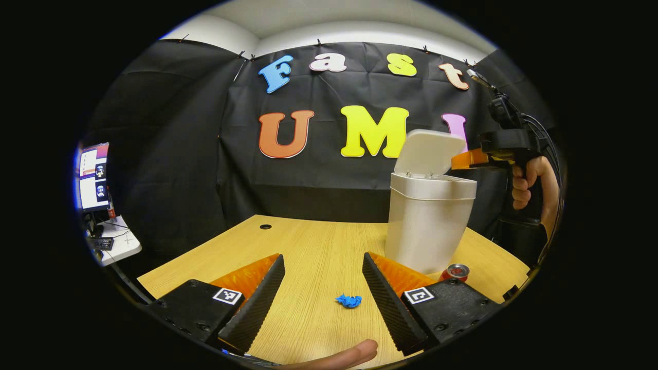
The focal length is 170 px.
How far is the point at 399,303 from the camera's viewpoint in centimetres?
6.2

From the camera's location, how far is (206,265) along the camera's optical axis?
313 millimetres

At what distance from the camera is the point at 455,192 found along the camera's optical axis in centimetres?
25.4

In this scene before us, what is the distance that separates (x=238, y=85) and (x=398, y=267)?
3.711ft

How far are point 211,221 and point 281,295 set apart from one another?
652 millimetres

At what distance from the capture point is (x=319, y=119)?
0.735 meters

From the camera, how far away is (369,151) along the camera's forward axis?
73.0cm

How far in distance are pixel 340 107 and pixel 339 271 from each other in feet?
2.541

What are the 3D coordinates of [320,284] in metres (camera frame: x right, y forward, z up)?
(-0.014, 0.314, -0.249)

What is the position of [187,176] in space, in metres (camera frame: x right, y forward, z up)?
(-0.645, 0.560, 0.064)

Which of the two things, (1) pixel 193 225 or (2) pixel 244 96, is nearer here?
(1) pixel 193 225

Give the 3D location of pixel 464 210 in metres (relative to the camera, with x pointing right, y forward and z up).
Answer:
(0.302, 0.263, -0.055)

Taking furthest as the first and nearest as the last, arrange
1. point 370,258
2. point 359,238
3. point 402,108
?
point 402,108 → point 359,238 → point 370,258

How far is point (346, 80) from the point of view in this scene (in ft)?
2.278

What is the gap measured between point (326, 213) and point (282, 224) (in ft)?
0.698

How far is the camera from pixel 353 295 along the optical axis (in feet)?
0.905

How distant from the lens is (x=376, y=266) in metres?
0.115

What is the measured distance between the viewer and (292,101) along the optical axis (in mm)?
735

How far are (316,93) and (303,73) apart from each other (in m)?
0.193

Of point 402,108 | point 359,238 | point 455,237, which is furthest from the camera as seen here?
point 402,108

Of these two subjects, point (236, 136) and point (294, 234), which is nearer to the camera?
point (294, 234)

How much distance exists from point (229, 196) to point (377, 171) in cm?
76.0
